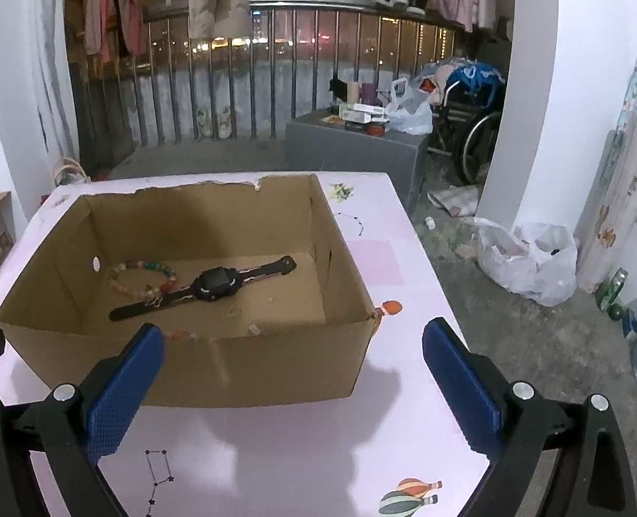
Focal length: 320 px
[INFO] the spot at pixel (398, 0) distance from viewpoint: 1.271 m
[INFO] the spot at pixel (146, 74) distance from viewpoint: 1.800 m
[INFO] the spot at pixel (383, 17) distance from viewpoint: 1.731 m
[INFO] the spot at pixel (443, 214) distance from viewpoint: 1.457 m
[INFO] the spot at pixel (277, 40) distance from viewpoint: 1.810 m
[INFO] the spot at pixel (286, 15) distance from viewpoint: 1.692 m
